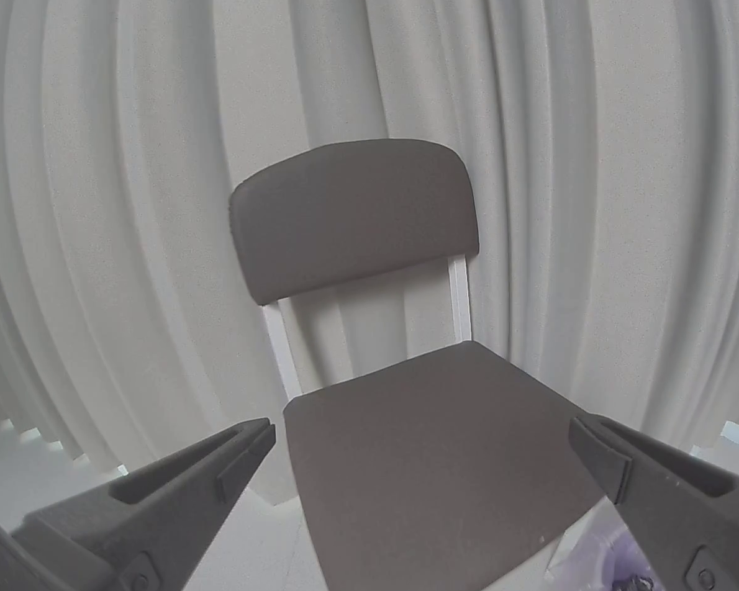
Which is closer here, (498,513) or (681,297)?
(498,513)

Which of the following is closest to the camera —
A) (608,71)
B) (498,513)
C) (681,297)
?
(498,513)

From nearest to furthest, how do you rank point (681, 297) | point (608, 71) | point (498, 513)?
point (498, 513), point (608, 71), point (681, 297)

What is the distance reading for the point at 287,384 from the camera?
1.720 feet

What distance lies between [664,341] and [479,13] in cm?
67.8

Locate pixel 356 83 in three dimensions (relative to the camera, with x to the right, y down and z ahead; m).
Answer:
(-0.029, -0.339, 0.455)

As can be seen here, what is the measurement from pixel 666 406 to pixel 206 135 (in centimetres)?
100.4

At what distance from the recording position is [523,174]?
1.302 feet

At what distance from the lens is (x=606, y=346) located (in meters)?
0.495

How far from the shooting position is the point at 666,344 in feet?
1.555

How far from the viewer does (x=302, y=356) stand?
61.9 centimetres

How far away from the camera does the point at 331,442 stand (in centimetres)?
41.3

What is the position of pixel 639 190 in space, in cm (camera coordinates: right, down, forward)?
(41.0, -15.6, 37.1)

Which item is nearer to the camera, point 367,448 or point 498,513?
point 498,513

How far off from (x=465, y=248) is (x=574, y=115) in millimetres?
272

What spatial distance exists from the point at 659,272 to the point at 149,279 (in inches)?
36.30

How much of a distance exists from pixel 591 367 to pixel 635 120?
0.452 metres

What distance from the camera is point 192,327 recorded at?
0.534 meters

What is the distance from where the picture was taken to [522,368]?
0.504 m

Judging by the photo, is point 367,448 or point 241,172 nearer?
point 367,448

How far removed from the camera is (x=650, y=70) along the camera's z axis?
0.288 metres

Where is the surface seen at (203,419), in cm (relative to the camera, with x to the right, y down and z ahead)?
(-39.9, 29.8, 71.6)

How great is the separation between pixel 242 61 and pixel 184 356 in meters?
0.543
